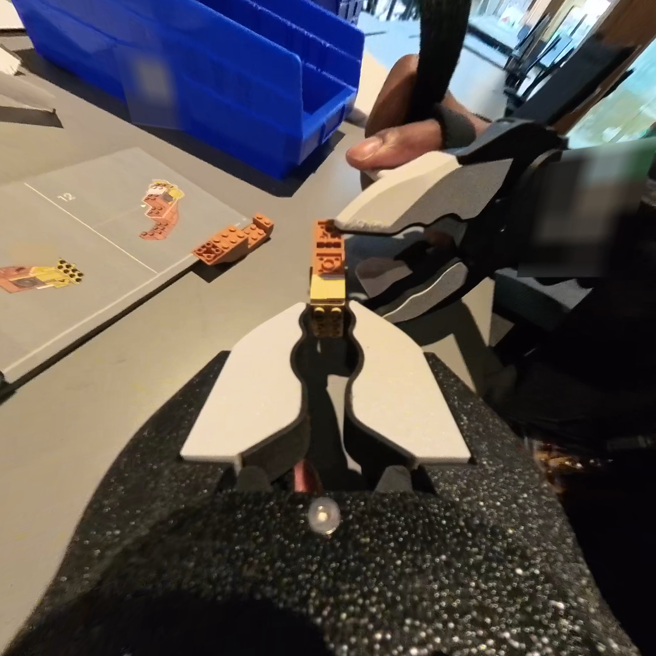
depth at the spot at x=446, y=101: 143 mm.
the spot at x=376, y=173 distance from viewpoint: 132 mm.
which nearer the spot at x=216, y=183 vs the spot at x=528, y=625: The spot at x=528, y=625.
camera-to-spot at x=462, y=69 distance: 1285 mm.
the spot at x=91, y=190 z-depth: 205 mm.
